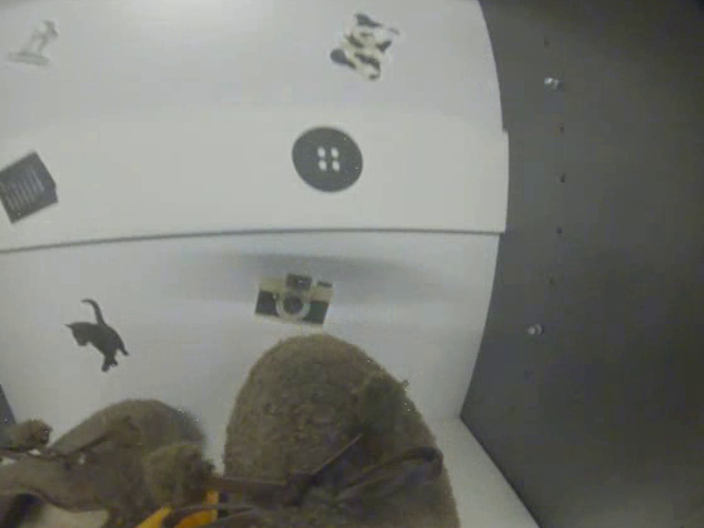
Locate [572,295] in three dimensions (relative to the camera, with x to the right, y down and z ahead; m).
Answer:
(0.121, 0.013, 0.193)

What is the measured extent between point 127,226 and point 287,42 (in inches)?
6.08

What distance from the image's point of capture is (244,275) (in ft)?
0.720

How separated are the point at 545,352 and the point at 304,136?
0.190 m

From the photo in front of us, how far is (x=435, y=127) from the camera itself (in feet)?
0.759

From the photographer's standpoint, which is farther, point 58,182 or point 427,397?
point 427,397

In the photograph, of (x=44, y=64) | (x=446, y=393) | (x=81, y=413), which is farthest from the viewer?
(x=446, y=393)

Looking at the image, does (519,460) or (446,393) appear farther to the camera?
(446,393)

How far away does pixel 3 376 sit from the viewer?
0.189 metres

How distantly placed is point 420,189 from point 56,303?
230mm

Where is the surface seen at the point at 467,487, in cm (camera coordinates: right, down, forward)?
(8.1, 14.5, 20.2)

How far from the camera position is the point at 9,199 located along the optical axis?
0.559 feet

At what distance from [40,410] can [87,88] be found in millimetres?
250

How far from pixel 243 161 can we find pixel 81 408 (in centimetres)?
21.3

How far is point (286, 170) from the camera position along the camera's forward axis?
21.4cm

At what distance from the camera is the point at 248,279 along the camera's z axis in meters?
0.221

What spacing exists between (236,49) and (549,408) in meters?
0.285

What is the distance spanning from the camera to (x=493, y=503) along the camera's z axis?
0.185 metres

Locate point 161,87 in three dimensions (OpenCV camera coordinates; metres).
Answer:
(-0.094, -0.117, 0.187)

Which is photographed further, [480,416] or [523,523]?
[480,416]

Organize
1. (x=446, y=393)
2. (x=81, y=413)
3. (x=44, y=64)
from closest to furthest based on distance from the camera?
1. (x=44, y=64)
2. (x=81, y=413)
3. (x=446, y=393)

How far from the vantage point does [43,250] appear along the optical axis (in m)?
0.183

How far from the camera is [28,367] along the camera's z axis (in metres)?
0.193
